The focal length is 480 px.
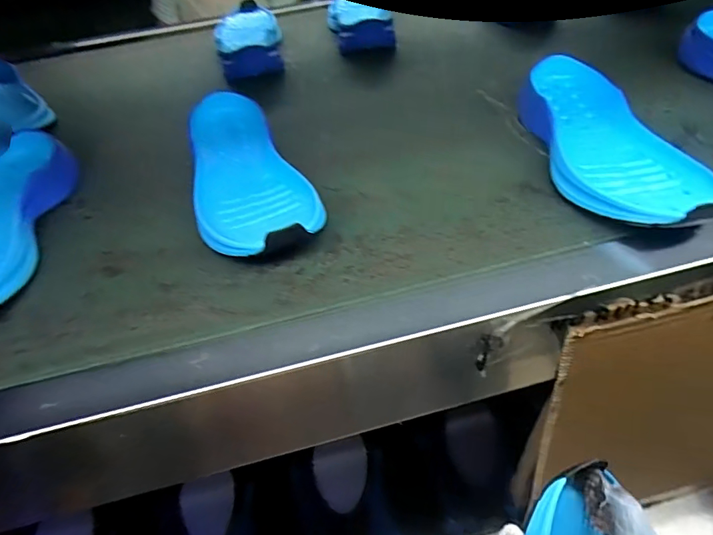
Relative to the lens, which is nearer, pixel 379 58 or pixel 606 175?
pixel 606 175

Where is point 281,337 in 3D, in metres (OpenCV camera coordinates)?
(-0.048, 0.044, 0.307)

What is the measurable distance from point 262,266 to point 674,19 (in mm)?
623

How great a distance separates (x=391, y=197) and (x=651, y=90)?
329mm

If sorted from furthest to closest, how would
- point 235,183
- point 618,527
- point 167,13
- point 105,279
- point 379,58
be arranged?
point 167,13 > point 379,58 > point 235,183 > point 105,279 > point 618,527

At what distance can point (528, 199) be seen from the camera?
0.386m

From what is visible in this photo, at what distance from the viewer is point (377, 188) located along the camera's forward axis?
0.421 m

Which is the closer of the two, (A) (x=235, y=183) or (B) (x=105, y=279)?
(B) (x=105, y=279)

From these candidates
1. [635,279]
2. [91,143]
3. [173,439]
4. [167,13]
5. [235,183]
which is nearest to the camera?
[635,279]

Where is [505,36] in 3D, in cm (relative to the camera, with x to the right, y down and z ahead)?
(20.3, -31.4, 65.3)

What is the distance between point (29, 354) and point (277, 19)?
621 millimetres

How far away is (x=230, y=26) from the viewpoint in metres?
0.739

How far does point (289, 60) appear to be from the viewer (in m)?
0.677

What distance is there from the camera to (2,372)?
0.316 metres

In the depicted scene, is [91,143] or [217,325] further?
[91,143]

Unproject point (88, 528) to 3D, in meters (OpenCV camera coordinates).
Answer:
(-0.357, 0.348, 0.648)

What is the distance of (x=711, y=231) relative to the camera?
334 millimetres

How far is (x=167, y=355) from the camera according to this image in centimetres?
30.3

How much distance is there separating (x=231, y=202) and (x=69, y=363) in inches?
6.54

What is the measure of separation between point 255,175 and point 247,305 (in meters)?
0.139

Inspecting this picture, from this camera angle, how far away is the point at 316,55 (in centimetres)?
68.7

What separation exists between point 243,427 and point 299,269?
1.539 ft

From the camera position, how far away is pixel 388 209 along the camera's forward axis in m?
0.399
